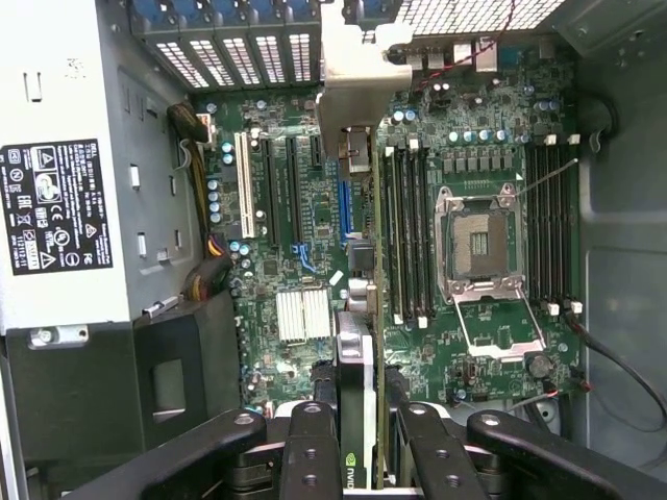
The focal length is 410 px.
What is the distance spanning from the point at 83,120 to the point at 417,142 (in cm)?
23.3

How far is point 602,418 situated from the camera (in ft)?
1.148

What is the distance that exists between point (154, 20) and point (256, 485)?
0.245 metres

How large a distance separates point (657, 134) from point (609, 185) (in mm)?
57

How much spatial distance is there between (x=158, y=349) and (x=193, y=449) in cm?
15.0

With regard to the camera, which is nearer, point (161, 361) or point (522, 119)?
point (161, 361)

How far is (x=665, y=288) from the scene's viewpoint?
0.277m

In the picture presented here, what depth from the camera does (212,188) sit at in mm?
341

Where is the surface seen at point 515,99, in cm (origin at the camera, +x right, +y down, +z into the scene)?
(15.7, -13.4, 35.1)

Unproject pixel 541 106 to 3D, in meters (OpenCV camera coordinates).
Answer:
(0.178, -0.126, 0.346)

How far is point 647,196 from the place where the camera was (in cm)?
28.9

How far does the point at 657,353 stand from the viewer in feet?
0.942

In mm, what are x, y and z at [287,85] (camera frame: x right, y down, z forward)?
(-38, -141, 340)

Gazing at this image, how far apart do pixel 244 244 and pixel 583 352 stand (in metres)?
0.317

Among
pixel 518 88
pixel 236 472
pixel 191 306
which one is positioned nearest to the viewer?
pixel 236 472

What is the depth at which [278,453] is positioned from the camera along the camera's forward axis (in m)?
0.096

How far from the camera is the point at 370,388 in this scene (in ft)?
0.417

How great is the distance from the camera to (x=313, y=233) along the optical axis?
0.353 m

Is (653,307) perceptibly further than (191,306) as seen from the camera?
Yes

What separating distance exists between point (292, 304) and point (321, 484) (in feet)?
0.930

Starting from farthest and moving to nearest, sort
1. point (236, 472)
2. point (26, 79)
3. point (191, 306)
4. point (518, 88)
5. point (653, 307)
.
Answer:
point (518, 88) > point (653, 307) > point (191, 306) > point (26, 79) > point (236, 472)

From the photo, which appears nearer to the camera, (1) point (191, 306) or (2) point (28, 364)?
(2) point (28, 364)

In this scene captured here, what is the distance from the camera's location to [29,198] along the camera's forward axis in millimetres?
202
